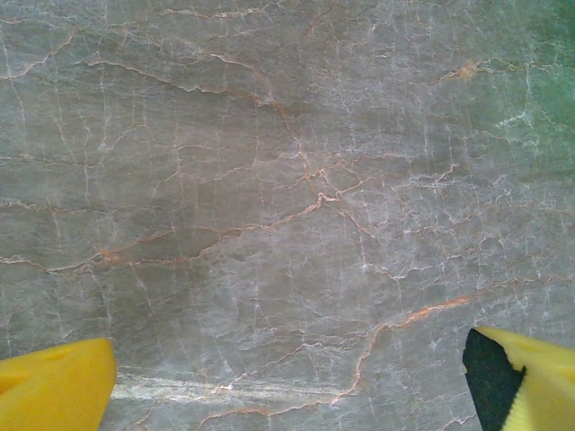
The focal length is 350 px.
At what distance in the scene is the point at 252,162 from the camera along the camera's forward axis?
8.09 inches

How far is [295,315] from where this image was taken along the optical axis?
21.2 centimetres

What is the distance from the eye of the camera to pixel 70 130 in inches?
6.93

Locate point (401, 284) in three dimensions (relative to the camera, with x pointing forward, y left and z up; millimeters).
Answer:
(236, -79, -45)

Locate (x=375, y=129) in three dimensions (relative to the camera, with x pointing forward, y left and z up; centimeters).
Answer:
(23.2, -6.0, 5.7)

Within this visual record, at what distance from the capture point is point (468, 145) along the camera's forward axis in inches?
10.10

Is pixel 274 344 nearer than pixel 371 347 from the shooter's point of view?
Yes

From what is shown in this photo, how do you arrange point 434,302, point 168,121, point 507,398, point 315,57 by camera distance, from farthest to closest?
point 434,302, point 315,57, point 168,121, point 507,398

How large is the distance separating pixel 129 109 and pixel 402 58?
0.178 metres

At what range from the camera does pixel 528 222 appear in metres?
0.274

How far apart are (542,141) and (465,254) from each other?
11.9cm

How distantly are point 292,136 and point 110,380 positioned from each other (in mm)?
160

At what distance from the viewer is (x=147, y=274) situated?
0.186 meters

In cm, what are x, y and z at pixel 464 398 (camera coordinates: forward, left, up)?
(25.1, -13.0, -13.0)

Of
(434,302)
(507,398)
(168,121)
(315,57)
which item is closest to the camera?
(507,398)

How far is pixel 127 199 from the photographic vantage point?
184 mm

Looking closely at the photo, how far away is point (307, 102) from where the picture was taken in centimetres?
21.7

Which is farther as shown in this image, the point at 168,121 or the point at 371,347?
the point at 371,347

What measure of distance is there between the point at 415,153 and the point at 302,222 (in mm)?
96

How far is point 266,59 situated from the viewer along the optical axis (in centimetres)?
20.9

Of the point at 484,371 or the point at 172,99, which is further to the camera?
the point at 172,99

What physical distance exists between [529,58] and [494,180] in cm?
10.6

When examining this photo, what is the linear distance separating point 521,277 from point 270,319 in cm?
20.2
